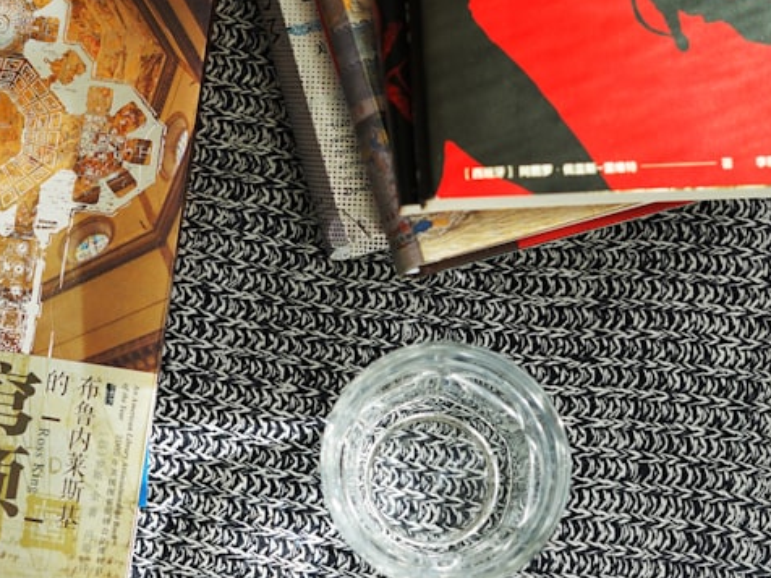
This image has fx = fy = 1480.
Prompt: To pick up the clear glass tumbler, how wide is it across?
Response: 8.0 cm.

Prompt: What is the depth value of the clear glass tumbler?
Response: 47.6 cm.

